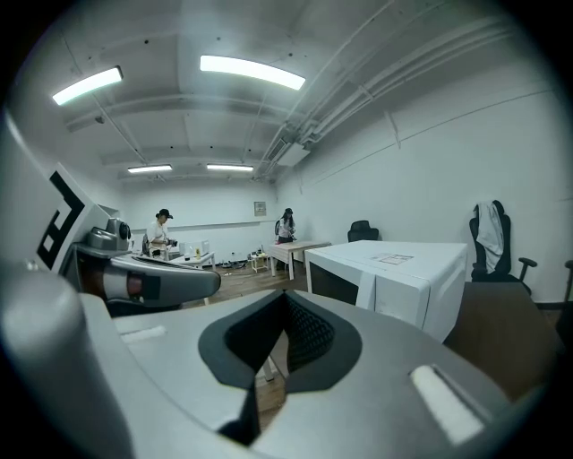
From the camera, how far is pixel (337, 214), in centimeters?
Maybe 256.9 centimeters.
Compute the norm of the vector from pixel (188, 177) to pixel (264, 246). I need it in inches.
Around 140.6 inches.
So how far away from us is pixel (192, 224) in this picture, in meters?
3.917 meters, roughly.
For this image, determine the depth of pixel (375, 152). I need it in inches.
The depth is 67.8 inches.
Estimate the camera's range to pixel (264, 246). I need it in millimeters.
4919 millimeters or so.
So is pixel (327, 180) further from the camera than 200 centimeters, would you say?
yes
